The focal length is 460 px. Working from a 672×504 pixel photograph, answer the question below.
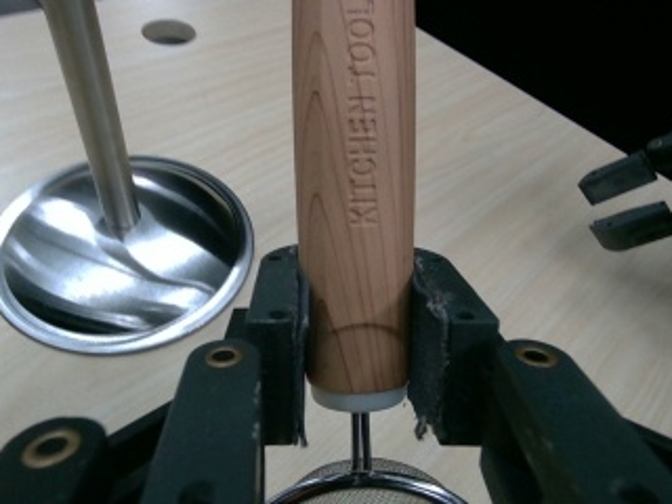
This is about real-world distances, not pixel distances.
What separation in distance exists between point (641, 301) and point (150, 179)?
0.35 metres

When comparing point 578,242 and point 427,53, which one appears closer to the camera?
point 578,242

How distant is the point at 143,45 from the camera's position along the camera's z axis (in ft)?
1.32

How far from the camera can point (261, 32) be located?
0.46 m

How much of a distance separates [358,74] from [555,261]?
0.993 feet

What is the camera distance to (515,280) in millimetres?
319

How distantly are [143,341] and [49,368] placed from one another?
0.04 meters

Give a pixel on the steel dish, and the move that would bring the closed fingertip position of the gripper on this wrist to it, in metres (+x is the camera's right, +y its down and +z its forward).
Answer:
[116,257], offset (-0.127, -0.005, 0.136)

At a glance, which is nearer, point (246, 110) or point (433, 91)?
point (246, 110)

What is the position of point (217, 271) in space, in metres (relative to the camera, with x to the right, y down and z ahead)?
(-0.068, 0.011, 0.259)

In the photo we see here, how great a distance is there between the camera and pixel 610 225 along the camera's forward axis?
0.948 feet

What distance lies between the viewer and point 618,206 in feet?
1.26

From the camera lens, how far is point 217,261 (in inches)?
10.39

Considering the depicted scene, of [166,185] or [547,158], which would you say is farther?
[547,158]

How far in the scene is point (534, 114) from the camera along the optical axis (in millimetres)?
466

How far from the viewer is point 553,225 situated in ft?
1.20

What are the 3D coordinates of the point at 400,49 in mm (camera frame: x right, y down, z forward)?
(12, -38, 86)

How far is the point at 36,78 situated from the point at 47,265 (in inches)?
7.72
